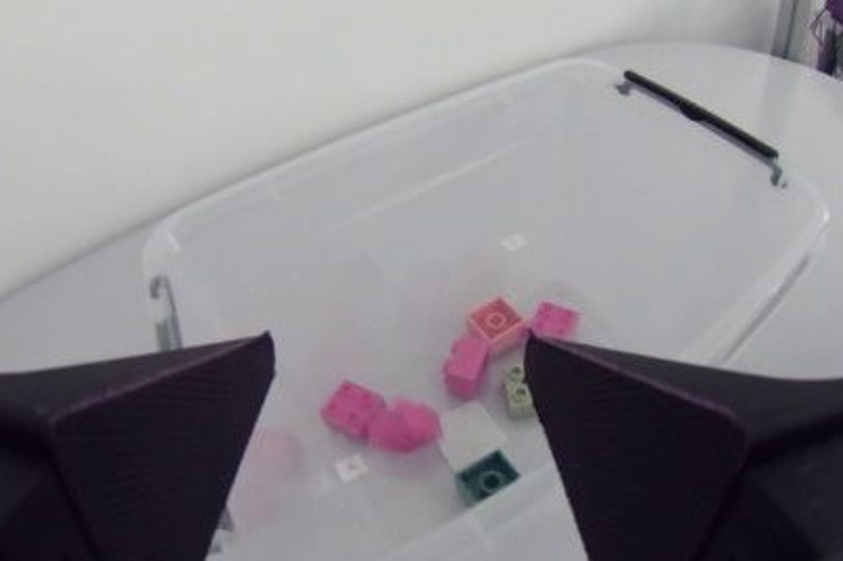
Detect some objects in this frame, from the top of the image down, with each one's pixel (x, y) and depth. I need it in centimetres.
1. pink toy block: [549, 320]; 31.5 cm
2. pink toy block: [495, 322]; 32.7 cm
3. pink toy block: [470, 355]; 29.4 cm
4. pink toy block: [351, 407]; 29.0 cm
5. pink toy block: [407, 426]; 26.8 cm

